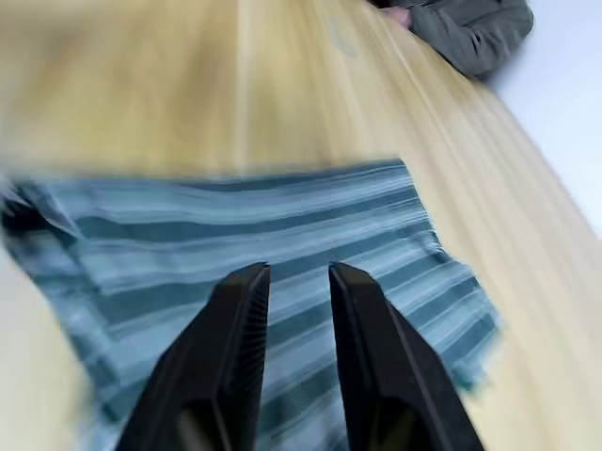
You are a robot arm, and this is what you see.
1. What is the depth value of the spot at (81, 241)? Round it.
14 cm
2. What is the depth value of the spot at (444, 81)? Round it.
66 cm
3. What is the depth value of the spot at (66, 425)? Round it.
11 cm
